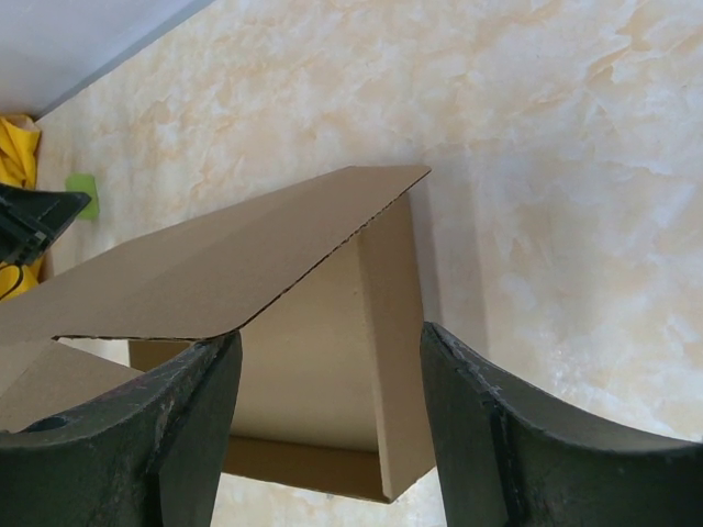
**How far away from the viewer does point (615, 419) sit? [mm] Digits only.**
249

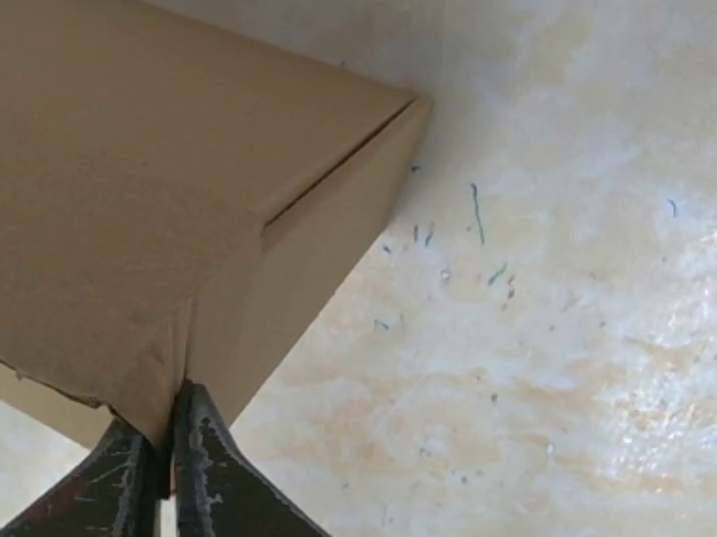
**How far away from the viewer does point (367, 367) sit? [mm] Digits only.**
365

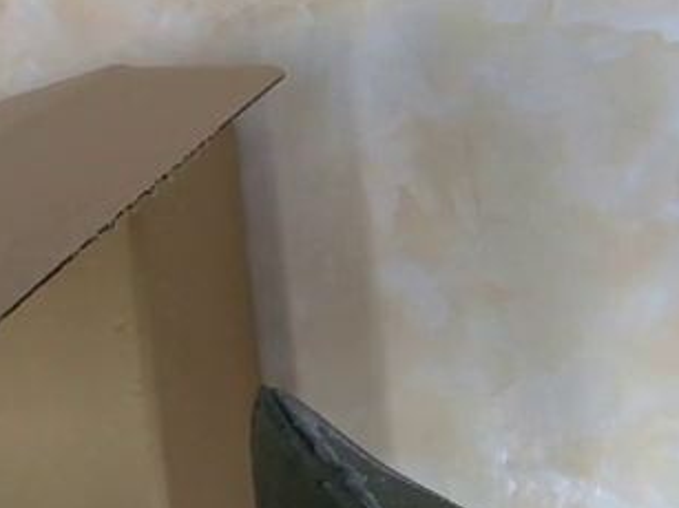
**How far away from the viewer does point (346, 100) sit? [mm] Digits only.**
300

